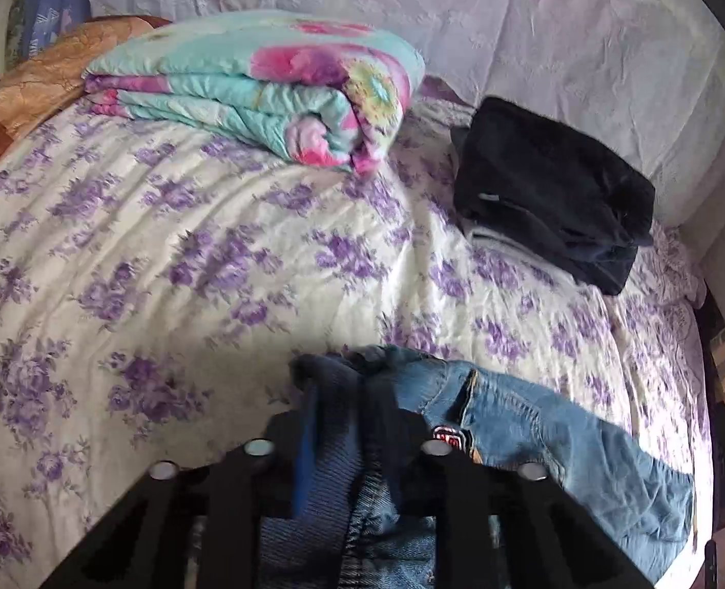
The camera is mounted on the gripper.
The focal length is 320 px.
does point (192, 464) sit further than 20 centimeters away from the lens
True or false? False.
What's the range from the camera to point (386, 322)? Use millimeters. 226 millimeters.
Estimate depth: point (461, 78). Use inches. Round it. 21 inches.
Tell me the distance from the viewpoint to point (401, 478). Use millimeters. 67 millimeters.
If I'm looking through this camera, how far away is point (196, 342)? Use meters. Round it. 0.16 meters.
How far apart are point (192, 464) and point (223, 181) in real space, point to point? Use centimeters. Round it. 23 centimeters.
